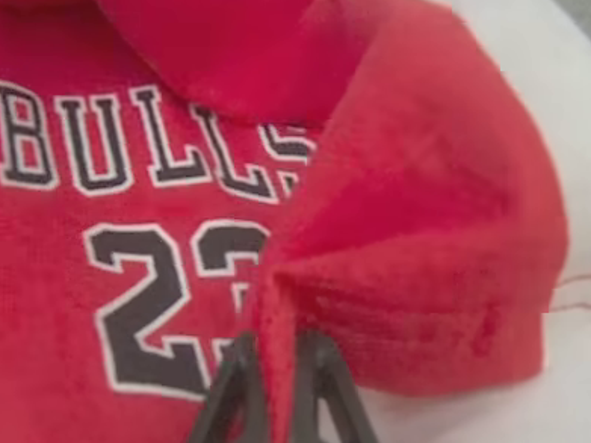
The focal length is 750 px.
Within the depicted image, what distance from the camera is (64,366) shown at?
100mm

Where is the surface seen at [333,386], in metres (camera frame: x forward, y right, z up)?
(0.086, 0.004, -0.019)

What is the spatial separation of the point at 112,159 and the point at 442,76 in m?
0.055

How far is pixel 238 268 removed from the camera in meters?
0.114

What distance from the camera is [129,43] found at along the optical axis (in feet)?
0.421

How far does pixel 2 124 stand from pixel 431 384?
0.253 feet

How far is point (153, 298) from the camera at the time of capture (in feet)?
0.355

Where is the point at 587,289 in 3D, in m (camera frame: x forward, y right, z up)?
(0.109, 0.043, -0.010)

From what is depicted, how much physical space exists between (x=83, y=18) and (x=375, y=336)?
3.18 inches

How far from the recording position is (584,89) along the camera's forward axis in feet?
0.368

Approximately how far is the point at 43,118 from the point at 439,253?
68mm

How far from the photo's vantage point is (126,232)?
11.5cm

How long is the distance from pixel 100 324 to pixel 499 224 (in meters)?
0.056

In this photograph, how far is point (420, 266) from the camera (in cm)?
9.4

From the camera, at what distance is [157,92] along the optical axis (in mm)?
133

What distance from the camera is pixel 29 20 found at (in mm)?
132

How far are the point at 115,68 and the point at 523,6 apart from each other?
69mm

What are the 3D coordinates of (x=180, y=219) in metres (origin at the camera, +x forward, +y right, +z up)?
(0.118, -0.018, 0.000)
